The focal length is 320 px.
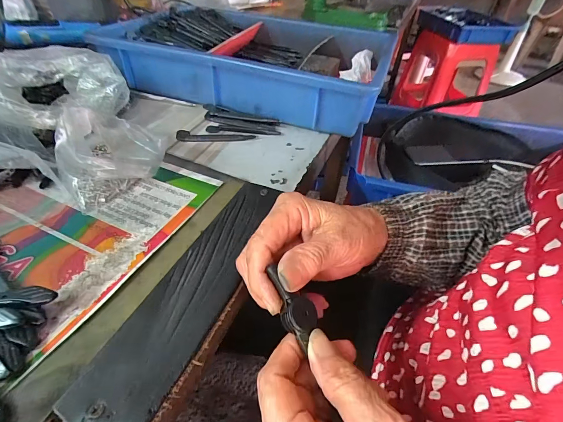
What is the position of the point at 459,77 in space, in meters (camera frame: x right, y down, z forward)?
(1.314, -0.993, 2.389)

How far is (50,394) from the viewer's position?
0.17 m

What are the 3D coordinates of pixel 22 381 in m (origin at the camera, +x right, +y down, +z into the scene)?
(-0.148, 0.097, 0.176)

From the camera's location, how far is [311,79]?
0.38 meters

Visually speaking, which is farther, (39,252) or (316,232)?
(39,252)

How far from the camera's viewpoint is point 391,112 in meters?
0.65

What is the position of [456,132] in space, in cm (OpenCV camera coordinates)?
(34.1, -15.4, 63.3)

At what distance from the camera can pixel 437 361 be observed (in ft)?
0.75

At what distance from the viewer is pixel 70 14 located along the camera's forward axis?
63.7 centimetres

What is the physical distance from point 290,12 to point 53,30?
83.5cm

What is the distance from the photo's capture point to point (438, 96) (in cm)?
172.9

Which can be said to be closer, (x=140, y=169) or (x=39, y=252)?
(x=39, y=252)

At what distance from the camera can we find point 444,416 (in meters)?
0.21

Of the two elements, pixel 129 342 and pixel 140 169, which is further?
pixel 140 169

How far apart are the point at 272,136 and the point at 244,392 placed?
658 millimetres

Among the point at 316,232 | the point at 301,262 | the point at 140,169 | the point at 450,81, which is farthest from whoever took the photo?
the point at 450,81

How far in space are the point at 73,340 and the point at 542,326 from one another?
26.6cm

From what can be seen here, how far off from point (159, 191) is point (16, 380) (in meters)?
0.18

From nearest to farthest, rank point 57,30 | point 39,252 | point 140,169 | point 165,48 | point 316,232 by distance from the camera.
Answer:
point 316,232, point 39,252, point 140,169, point 165,48, point 57,30

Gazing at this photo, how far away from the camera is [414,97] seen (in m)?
1.99

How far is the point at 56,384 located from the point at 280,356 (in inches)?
5.12

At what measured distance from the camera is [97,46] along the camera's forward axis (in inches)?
18.54
